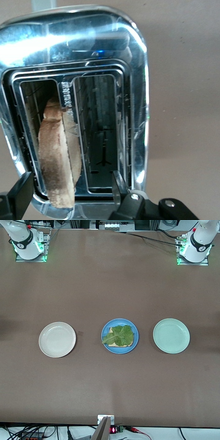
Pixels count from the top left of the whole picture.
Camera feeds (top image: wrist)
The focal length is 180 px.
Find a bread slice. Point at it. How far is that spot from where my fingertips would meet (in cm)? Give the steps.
Where the fingertips would meet: at (72, 178), depth ≈ 16.4 cm
Bread slice: at (57, 156), depth ≈ 14.6 cm
Forward = object depth - fingertip depth = 14.6 - 16.4 = -1.8 cm
Right of the fingertips ≈ -1.1 cm
Down from the fingertips ≈ -2.5 cm
Distance = sqrt(forward^2 + right^2 + down^2) = sqrt((-1.8)^2 + (-1.1)^2 + (-2.5)^2) = 3.3 cm
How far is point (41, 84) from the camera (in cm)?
20.4
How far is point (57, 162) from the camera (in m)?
0.147
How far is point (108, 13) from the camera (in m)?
0.136
